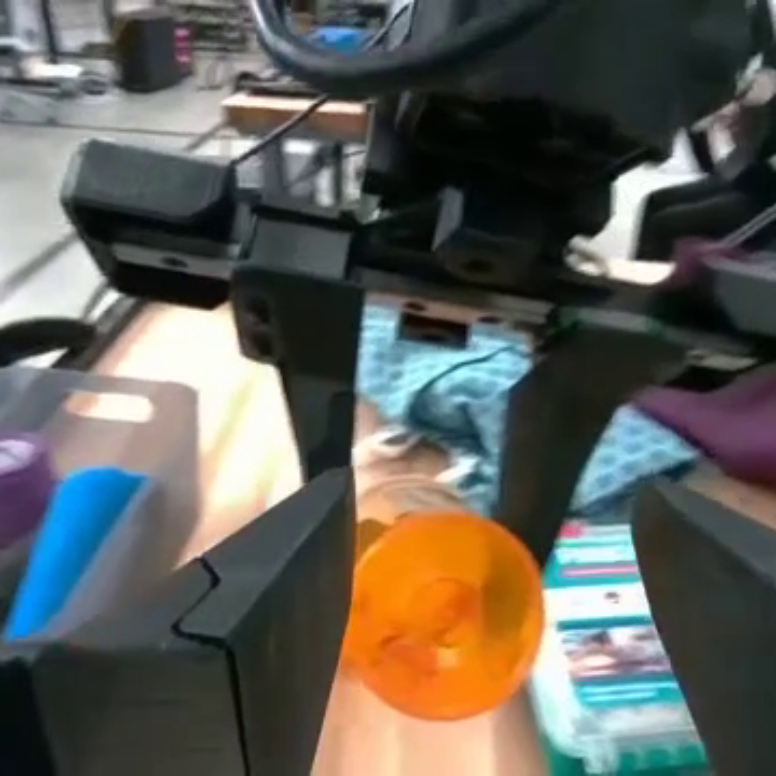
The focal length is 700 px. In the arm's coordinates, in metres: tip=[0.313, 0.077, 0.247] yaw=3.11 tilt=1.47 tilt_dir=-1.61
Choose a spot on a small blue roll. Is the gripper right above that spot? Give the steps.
Small blue roll: pixel (95, 494)
Going straight down, the gripper lands at: (481, 716)
Offset right in the image ≈ -0.175 m
Offset up in the image ≈ 0.200 m
Image right, in the arm's axes = (cos(yaw), sin(yaw)) = (cos(3.11), sin(3.11)) = (-1.000, 0.032)
Image up, in the arm's axes = (-sin(yaw), cos(yaw)) = (-0.032, -1.000)
Move = offset right · image right + offset up · image up = -0.175 · (-1.000, 0.032) + 0.200 · (-0.032, -1.000) = (0.169, -0.206) m
Target = tip + move = (0.313, 0.077) + (0.169, -0.206) = (0.482, -0.129) m
Length of the move = √(0.169² + (-0.206)²) = 0.266 m
Lined up (within 0.02 m)? 0.266 ≥ 0.02, so no
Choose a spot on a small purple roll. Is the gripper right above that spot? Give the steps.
Small purple roll: pixel (5, 466)
Going straight down, the gripper lands at: (481, 716)
Offset right in the image ≈ -0.245 m
Offset up in the image ≈ 0.238 m
Image right, in the arm's axes = (cos(yaw), sin(yaw)) = (cos(3.11), sin(3.11)) = (-1.000, 0.032)
Image up, in the arm's axes = (-sin(yaw), cos(yaw)) = (-0.032, -1.000)
Move = offset right · image right + offset up · image up = -0.245 · (-1.000, 0.032) + 0.238 · (-0.032, -1.000) = (0.237, -0.246) m
Target = tip + move = (0.313, 0.077) + (0.237, -0.246) = (0.550, -0.169) m
Length of the move = √(0.237² + (-0.246)²) = 0.342 m
Lined up (within 0.02 m)? 0.342 ≥ 0.02, so no
